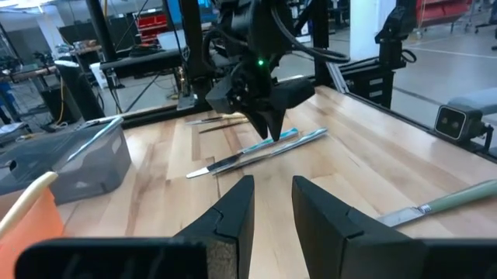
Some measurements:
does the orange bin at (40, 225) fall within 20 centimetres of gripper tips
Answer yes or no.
No.
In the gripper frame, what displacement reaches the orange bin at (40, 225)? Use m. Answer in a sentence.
Move 0.267 metres to the left, 0.143 metres down and 0.153 metres forward.
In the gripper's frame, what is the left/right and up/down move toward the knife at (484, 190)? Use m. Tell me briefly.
Shift 0.256 metres to the right and 0.093 metres down.
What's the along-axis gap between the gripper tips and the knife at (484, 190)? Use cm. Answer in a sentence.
Counting only the direction the gripper points, the knife at (484, 190) is ahead of the jaw tips by 15.3 centimetres.
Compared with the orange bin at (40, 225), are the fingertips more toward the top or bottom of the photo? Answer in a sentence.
The fingertips are nearer the top of the photo than the orange bin at (40, 225).
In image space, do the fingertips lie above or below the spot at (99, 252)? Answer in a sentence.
The fingertips appear above the spot at (99, 252) in the picture.
